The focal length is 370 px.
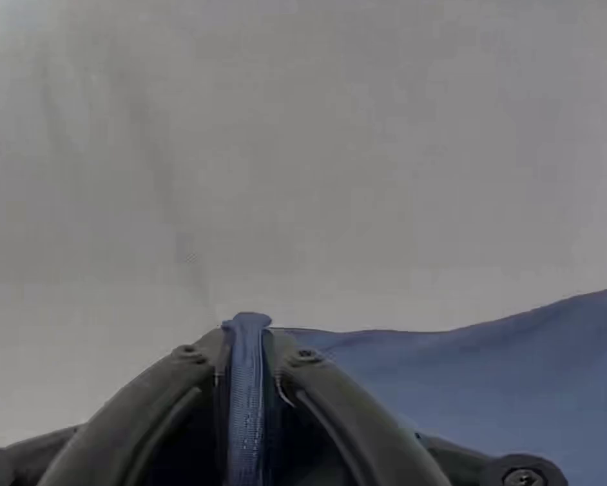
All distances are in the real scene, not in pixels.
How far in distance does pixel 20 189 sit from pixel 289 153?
151 millimetres

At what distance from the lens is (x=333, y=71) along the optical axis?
0.213 metres

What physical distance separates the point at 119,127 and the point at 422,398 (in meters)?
0.202

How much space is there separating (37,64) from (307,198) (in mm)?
253

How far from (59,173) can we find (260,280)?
0.417ft

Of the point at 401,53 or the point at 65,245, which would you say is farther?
the point at 401,53

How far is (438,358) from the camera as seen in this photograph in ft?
0.435

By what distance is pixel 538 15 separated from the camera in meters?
0.288

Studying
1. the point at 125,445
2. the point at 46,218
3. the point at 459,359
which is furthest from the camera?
the point at 46,218

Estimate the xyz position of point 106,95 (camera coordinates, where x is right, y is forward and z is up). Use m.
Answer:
(-0.126, 0.198, 0.093)

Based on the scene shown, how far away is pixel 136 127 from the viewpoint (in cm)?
18.4

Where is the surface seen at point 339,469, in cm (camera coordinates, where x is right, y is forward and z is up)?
(0.8, 6.6, -4.6)

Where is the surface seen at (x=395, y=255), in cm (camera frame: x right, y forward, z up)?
(4.0, 15.5, -0.6)

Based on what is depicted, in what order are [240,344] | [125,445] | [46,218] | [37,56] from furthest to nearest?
[37,56], [46,218], [240,344], [125,445]

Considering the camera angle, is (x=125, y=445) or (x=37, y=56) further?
(x=37, y=56)

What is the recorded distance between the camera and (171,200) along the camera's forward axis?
163 mm

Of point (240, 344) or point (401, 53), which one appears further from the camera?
point (401, 53)

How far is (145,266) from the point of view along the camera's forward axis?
0.482 ft

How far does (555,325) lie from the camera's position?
0.138m

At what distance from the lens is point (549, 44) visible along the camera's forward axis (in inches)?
10.09

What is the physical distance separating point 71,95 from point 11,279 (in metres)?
0.135

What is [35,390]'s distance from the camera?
0.383 ft

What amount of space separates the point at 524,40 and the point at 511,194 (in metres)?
0.191
